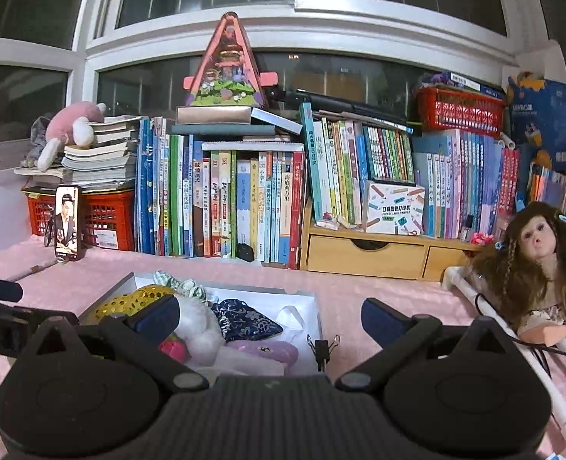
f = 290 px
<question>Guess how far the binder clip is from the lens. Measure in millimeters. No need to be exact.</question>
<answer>294 mm.</answer>
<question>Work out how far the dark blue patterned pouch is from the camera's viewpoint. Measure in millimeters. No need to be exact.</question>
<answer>337 mm.</answer>
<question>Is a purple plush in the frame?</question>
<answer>Yes.</answer>
